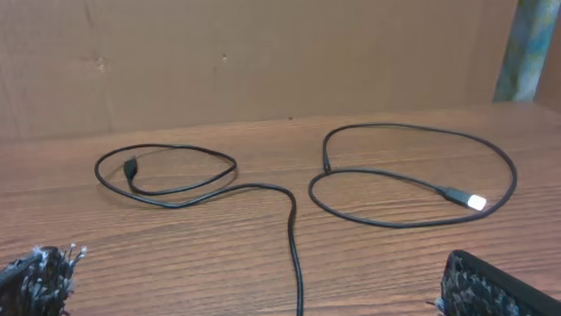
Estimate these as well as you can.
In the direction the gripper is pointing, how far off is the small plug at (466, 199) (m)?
About 0.271 m, forward only.
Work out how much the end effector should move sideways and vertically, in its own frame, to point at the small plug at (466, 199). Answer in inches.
Go 8.8 in right and 6.5 in down.
